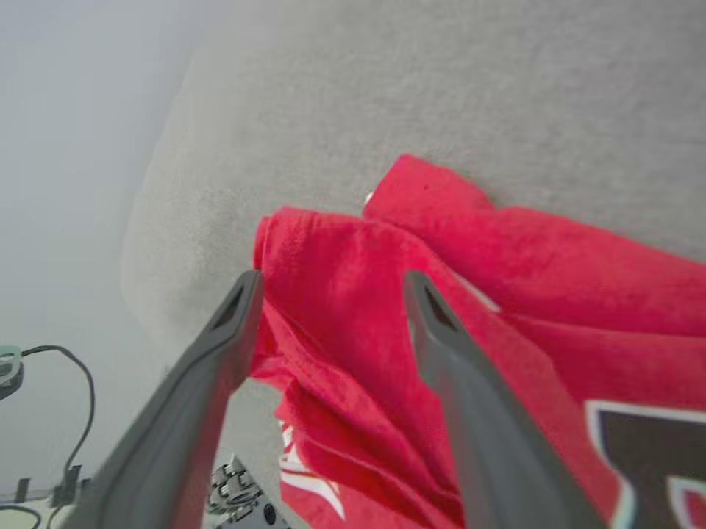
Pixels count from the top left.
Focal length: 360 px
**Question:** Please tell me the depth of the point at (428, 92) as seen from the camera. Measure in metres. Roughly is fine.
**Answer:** Approximately 0.19 metres.

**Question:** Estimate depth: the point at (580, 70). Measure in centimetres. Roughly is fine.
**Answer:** Approximately 14 centimetres.

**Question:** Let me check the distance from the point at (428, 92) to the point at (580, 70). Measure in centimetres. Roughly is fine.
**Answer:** Approximately 7 centimetres.

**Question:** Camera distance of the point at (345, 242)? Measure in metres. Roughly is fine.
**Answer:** Approximately 0.16 metres.

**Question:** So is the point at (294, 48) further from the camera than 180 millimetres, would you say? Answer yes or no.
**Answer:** Yes.

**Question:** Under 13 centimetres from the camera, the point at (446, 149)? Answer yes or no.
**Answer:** No.

